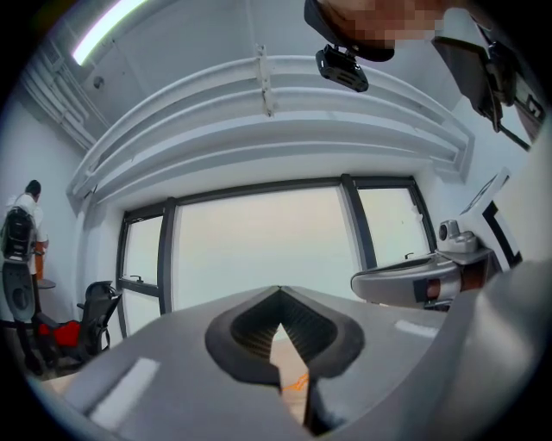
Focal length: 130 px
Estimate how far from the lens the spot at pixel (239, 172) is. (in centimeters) 87.6
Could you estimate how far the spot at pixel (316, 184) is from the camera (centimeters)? 102.5
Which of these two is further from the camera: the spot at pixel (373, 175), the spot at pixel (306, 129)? spot at pixel (373, 175)
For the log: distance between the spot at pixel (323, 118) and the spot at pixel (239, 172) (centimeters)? 69.8
